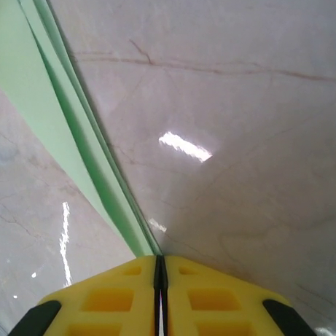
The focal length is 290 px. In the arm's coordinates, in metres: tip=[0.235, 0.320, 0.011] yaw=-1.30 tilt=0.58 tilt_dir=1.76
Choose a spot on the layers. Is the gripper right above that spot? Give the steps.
Layers: at (65, 132)
Where the gripper would land: (164, 265)
Offset right in the picture ≈ -0.038 m
Offset up in the picture ≈ 0.041 m
Picture right, in the arm's axes = (cos(yaw), sin(yaw)) = (cos(-1.30), sin(-1.30)) = (0.267, -0.964)
Picture up, in the arm's axes = (-sin(yaw), cos(yaw)) = (0.964, 0.267)
Move = offset right × picture right + offset up × picture up = -0.038 × (0.267, -0.964) + 0.041 × (0.964, 0.267) = (0.029, 0.048) m
New position = tip + move = (0.235, 0.320) + (0.029, 0.048) = (0.264, 0.368) m
Distance to move = √(0.029² + 0.048²) = 0.056 m
Lined up (within 0.02 m)? 0.056 ≥ 0.02, so no
